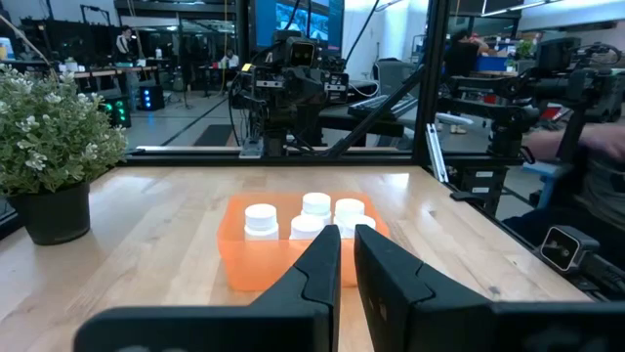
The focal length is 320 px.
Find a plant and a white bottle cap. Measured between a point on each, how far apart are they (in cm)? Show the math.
Plant: pixel (62, 146), depth ≈ 35.0 cm
White bottle cap: pixel (317, 200), depth ≈ 39.3 cm
Difference across the image ≈ 29.4 cm
Depth difference = 39.3 − 35.0 = 4.3 cm
Straight-line distance = √(difference across the image² + depth difference²) = √(29.4² + 4.3²) = 29.7 cm
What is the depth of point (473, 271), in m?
0.383
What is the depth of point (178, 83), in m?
4.176
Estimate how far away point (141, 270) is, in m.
0.364
